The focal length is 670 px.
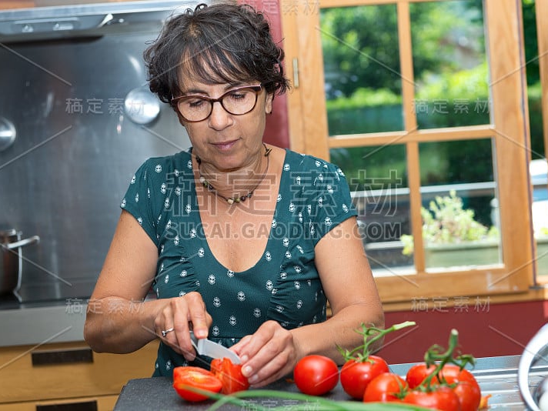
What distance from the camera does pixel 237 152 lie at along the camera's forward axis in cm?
121

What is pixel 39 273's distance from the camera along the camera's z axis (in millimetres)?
2048

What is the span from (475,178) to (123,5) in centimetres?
119

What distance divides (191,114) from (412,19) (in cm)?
141

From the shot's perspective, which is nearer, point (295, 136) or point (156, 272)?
point (156, 272)

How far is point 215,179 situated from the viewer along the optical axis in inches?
53.1

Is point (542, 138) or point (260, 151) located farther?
point (542, 138)

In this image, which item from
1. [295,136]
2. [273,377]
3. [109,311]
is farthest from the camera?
[295,136]

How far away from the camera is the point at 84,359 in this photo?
1702 mm

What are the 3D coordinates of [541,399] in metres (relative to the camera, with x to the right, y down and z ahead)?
(0.28, 0.21, 0.71)

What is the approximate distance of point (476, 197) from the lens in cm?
214

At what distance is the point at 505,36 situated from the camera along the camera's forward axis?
6.63 feet

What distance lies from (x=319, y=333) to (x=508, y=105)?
1.27 metres

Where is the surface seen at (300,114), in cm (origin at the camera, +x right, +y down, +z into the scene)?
(8, -28, 202)

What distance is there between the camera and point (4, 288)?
1853 mm

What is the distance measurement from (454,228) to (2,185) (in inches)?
56.0

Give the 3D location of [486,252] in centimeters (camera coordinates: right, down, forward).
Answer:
(68, 15, 212)

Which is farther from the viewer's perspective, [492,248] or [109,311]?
[492,248]

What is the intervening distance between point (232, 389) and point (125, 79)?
4.50ft

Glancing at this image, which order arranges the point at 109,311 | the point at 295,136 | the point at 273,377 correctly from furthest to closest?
the point at 295,136 > the point at 109,311 > the point at 273,377

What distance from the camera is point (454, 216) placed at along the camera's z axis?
2149 millimetres

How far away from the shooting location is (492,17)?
2019 mm

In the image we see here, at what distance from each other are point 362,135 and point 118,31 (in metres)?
0.80
